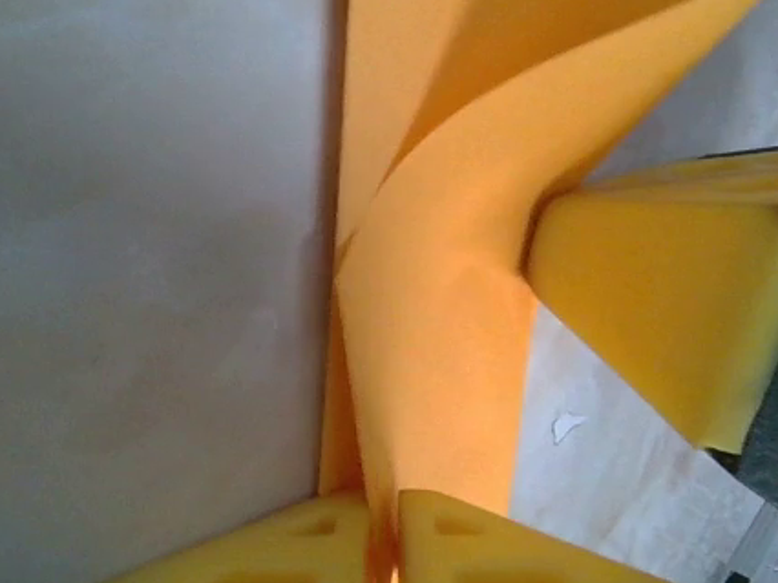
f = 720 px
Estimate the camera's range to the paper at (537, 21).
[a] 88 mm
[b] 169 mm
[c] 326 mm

[a]

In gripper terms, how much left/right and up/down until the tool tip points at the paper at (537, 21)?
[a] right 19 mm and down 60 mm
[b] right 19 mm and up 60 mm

[b]

